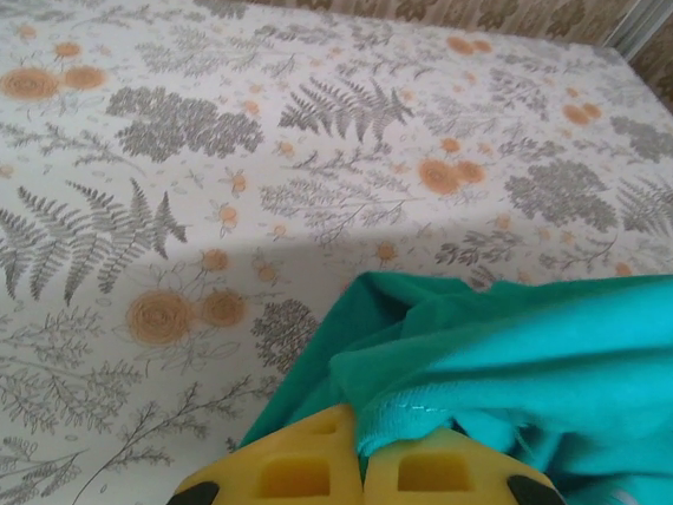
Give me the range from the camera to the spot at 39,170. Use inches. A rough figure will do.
14 inches

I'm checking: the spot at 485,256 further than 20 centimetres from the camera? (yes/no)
Yes

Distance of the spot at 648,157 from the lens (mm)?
595 millimetres

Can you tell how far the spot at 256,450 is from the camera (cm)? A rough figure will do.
7 centimetres

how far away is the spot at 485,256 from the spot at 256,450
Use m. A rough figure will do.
0.37 metres

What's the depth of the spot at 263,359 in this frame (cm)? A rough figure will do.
31 centimetres

